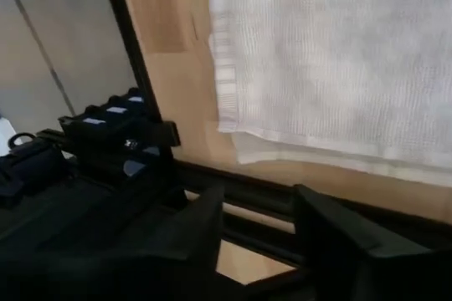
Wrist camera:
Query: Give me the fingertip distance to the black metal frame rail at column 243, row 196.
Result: 5.1 inches away.
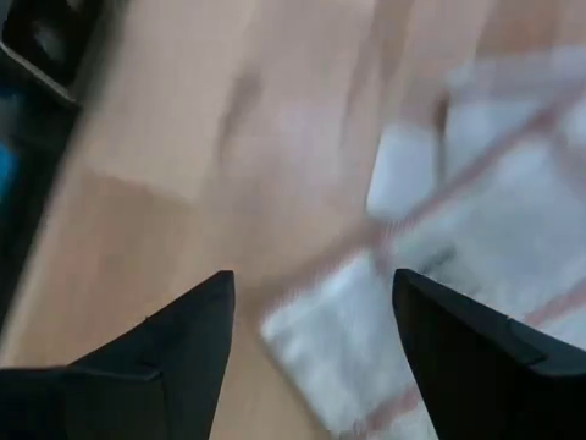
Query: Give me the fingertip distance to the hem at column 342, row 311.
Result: 1.4 inches away.
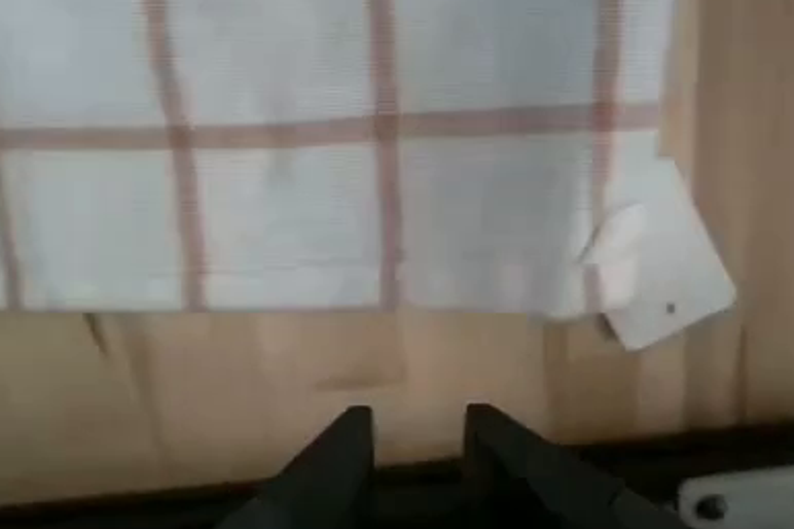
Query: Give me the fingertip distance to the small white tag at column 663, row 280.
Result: 4.8 inches away.
